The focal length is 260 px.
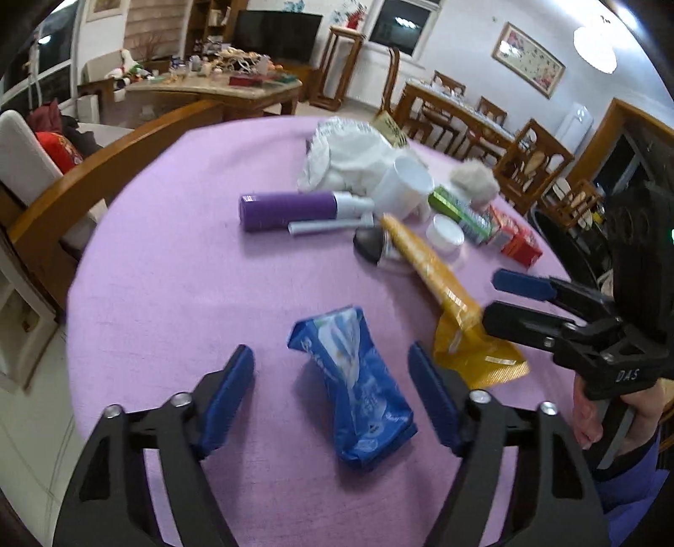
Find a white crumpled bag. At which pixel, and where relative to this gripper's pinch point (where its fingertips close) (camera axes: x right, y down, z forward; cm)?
(350, 160), offset (1.8, -14.7, 9.4)

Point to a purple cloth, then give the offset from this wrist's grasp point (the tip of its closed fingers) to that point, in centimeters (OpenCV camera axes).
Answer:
[169, 269], offset (-10.0, -4.2, 0.9)

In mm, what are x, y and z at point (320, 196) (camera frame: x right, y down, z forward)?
(-7, -61, 179)

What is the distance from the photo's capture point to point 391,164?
0.646ft

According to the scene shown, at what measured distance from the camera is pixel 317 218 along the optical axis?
0.182m

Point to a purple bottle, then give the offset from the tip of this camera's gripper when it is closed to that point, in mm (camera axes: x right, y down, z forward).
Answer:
(291, 208), offset (-26, -84, 40)

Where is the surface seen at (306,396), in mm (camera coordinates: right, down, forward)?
(-12, 55, 118)

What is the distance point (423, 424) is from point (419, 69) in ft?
12.661

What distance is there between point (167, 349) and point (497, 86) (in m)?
4.100

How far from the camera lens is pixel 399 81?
8.673 feet

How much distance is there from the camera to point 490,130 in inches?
56.36

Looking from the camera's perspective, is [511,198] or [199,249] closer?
[199,249]

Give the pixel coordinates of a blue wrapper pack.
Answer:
(358, 387)

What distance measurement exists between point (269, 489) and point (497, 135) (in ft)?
7.235

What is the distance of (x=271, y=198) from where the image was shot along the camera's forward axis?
0.165 meters

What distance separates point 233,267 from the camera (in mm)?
154

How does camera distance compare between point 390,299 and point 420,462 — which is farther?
point 390,299

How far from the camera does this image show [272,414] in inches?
4.27

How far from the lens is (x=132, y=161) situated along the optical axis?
20.54 inches

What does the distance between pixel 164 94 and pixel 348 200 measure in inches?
82.66

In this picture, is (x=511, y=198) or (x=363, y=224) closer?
(x=363, y=224)
